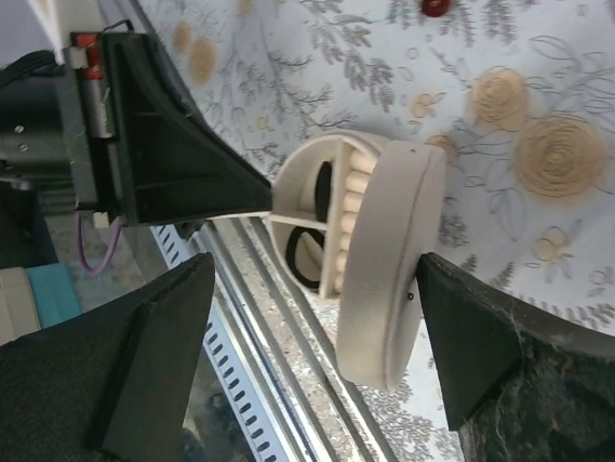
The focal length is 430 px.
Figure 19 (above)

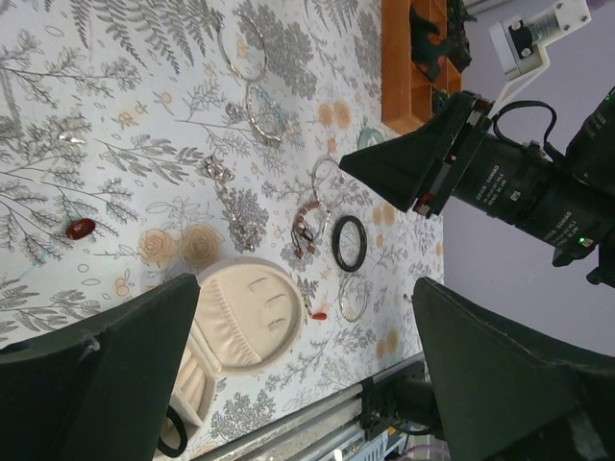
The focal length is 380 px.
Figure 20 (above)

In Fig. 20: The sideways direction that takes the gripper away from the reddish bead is right.
